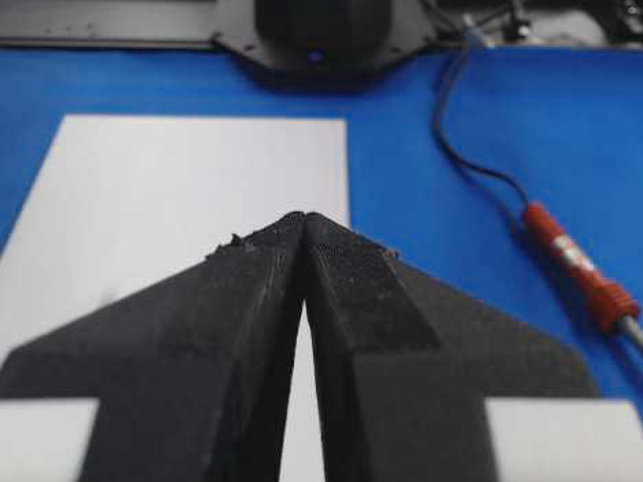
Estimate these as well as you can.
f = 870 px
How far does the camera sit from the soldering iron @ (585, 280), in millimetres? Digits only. 500
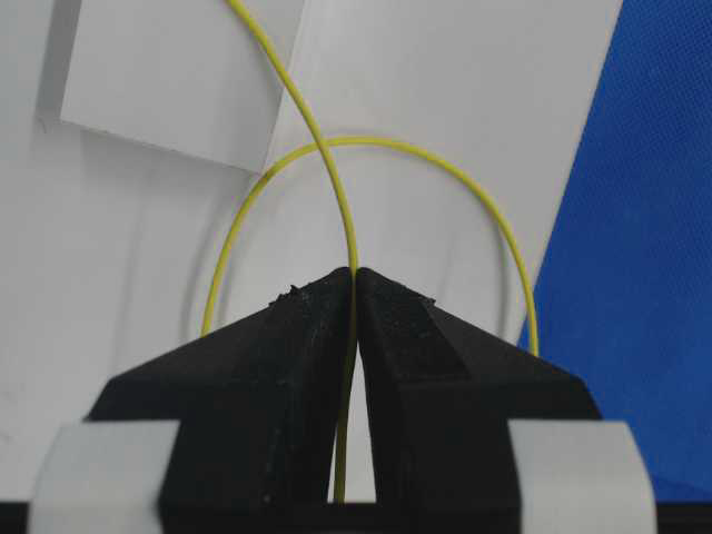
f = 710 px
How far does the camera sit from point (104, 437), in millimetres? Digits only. 70
